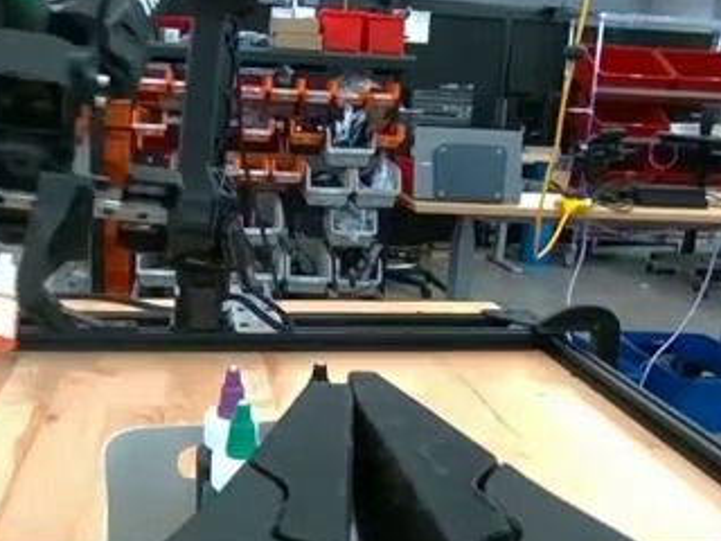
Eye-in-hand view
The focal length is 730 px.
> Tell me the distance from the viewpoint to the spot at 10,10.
40.4 cm
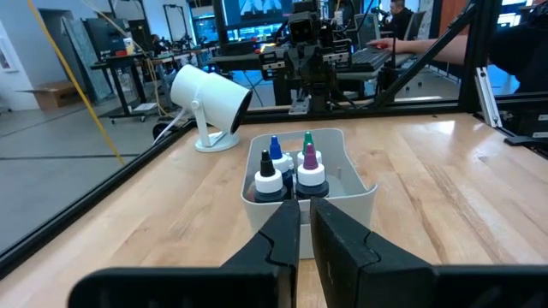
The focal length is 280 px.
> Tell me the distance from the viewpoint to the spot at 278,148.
31.3 cm
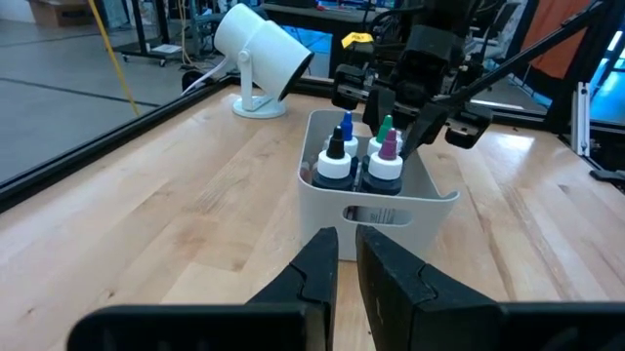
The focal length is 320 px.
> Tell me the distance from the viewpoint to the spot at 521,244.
35.3 cm
